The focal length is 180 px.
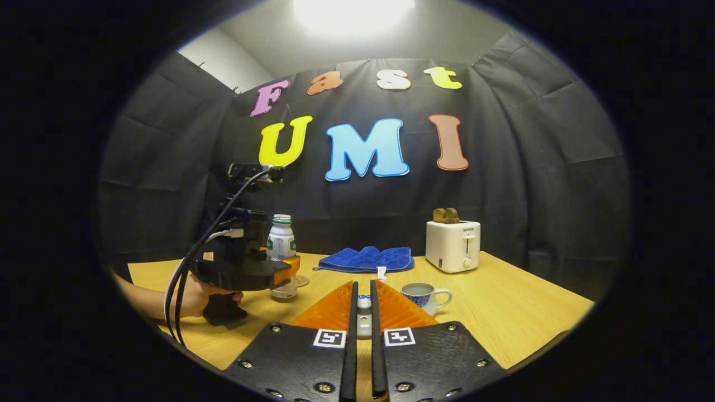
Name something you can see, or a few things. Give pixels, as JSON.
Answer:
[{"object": "small lid", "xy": [363, 317]}]

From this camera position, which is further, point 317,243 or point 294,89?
point 294,89

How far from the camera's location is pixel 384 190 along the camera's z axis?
719 mm

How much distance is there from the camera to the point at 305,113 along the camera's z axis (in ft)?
2.687

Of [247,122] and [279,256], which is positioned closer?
[279,256]

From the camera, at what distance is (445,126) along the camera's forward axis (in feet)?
2.282

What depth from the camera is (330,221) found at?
75.0 centimetres

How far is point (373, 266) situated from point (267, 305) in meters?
0.341

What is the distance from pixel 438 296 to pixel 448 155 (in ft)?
2.125

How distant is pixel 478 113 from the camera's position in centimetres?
65.2

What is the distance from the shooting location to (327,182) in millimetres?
758

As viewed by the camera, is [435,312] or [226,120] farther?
[226,120]

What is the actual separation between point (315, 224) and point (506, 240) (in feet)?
2.755

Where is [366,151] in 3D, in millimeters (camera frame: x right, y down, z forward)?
(40, -265, 738)

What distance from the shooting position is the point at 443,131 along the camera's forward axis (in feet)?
2.280

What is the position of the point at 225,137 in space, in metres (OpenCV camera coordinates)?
(-0.872, -0.511, 0.841)

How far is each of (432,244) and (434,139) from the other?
1.697 ft

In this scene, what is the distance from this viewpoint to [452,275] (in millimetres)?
419
